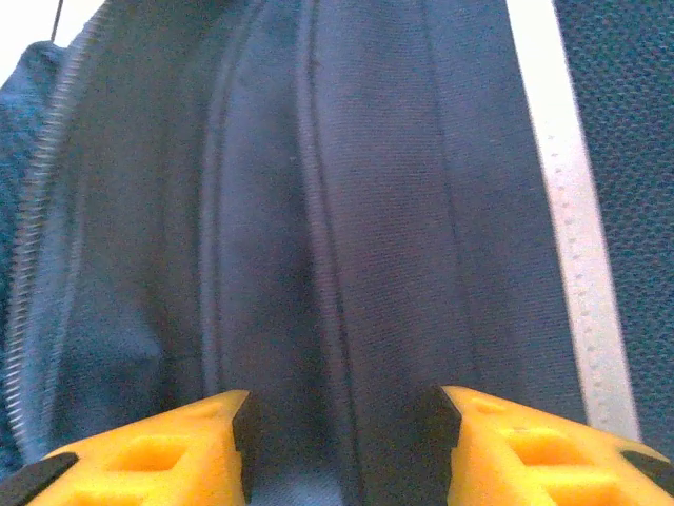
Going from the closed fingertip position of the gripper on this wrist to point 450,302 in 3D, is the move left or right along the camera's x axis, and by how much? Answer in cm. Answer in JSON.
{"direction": "right", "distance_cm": 2.4}

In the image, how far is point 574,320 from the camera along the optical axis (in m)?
0.09

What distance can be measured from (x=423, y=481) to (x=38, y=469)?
0.07 metres

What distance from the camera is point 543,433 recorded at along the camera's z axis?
0.228ft

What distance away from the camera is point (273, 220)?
3.81 inches

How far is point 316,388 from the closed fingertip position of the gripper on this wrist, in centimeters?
0.8

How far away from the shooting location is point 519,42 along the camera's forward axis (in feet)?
0.31

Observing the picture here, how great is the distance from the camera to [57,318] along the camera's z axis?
0.306 feet

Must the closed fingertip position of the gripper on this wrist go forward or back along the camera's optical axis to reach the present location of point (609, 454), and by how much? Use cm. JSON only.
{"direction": "back", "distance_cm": 3.1}

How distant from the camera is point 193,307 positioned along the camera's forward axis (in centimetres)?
10.0

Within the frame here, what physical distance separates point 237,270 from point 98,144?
47 mm

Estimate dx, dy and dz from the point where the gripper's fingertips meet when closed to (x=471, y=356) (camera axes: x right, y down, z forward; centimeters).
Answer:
(2.8, -1.2, 0.0)

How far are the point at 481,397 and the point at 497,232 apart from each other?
37 millimetres

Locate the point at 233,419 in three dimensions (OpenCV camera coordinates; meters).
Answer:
(-0.019, 0.030, 0.078)

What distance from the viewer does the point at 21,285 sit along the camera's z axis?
8.9 centimetres

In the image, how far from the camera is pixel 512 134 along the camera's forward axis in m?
0.10

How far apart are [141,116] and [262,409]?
0.08 m

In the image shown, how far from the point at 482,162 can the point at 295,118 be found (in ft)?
0.15

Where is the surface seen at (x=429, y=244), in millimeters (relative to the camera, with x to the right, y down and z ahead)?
(21, -3, 94)

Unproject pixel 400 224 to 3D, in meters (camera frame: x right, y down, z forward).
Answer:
(0.014, -0.007, 0.093)

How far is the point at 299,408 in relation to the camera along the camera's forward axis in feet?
0.31
